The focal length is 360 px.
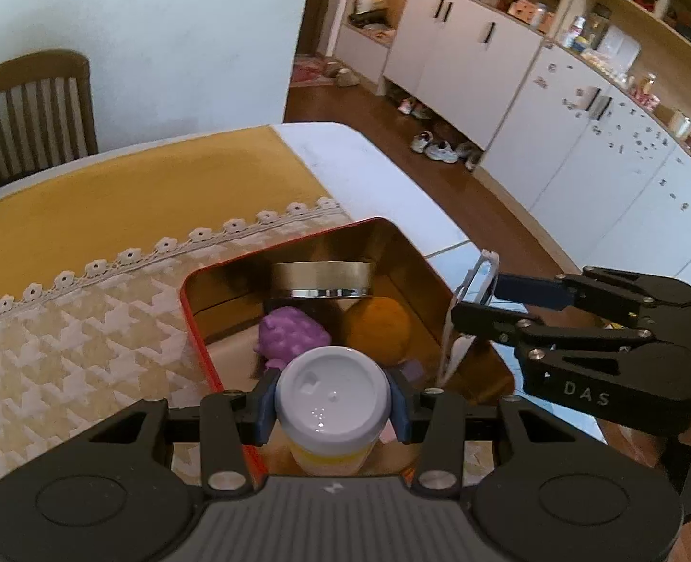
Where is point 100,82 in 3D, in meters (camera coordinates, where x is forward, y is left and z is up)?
(0.737, 0.697, 0.583)

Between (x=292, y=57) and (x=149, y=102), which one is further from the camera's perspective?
(x=292, y=57)

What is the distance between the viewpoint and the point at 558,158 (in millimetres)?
1526

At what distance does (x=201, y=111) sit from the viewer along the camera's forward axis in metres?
1.041

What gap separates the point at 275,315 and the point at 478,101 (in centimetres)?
203.9

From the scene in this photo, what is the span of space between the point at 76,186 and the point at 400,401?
41.0cm

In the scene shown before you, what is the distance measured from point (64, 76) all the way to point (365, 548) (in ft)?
3.249

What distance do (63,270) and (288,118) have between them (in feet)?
6.364

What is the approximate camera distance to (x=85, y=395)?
0.206 meters

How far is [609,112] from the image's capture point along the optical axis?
3.946ft

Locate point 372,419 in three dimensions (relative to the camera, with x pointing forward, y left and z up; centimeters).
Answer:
(11.8, -1.0, -4.8)

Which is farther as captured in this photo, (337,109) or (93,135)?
(337,109)

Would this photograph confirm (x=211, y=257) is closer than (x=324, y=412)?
No

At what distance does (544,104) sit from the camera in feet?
4.805

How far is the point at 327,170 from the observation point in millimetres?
434

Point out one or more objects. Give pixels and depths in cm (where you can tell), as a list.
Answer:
- yellow band [329,459]
- cream patterned cloth [73,334]: 22.8 cm
- purple grape toy [291,337]: 22.6 cm
- gold round tin [322,279]: 23.5 cm
- red tin box [193,320]: 20.3 cm
- orange ball [377,327]: 24.4 cm

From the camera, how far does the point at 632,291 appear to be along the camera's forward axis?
165 millimetres

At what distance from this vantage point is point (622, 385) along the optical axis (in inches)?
3.89
